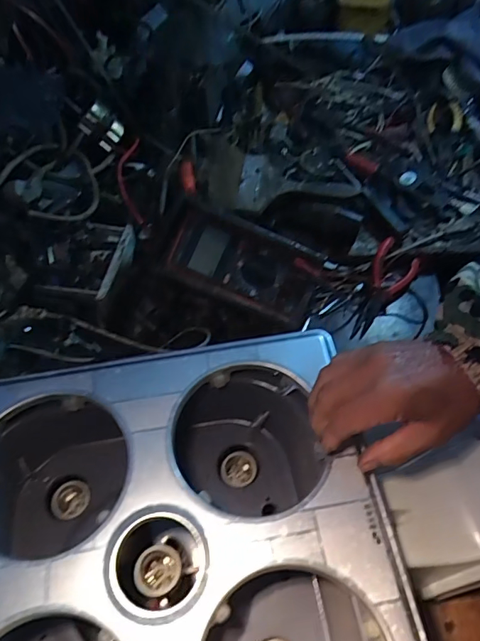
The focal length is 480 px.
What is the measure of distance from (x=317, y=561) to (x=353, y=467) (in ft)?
0.259

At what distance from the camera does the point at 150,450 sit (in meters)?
0.401

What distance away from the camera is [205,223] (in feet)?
1.959

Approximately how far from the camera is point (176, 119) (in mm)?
766

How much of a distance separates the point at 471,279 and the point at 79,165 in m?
0.569

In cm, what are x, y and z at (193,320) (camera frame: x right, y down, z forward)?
(-6.5, 0.0, 66.6)

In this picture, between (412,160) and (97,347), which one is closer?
(97,347)

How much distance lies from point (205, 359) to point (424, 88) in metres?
0.697

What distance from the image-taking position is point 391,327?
25.18 inches

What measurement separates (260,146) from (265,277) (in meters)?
0.321

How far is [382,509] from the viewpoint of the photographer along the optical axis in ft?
1.256

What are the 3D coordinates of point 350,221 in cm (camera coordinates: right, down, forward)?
(15.2, -13.6, 65.6)

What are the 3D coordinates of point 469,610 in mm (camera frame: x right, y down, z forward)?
(227, 286, 472)

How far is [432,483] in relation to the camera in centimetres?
42.9

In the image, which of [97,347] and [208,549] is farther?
[97,347]

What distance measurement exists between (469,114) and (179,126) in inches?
19.06

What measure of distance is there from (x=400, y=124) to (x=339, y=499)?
68.6 cm

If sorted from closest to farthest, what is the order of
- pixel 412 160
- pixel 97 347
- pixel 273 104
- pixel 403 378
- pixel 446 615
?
pixel 403 378
pixel 446 615
pixel 97 347
pixel 412 160
pixel 273 104

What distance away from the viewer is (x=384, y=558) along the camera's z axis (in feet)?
1.184

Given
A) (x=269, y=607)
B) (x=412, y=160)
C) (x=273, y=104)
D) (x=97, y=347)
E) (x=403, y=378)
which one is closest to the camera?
(x=403, y=378)

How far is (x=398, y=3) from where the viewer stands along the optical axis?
931 mm

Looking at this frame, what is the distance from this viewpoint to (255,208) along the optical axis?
0.639 metres

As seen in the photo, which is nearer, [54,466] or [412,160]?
[54,466]
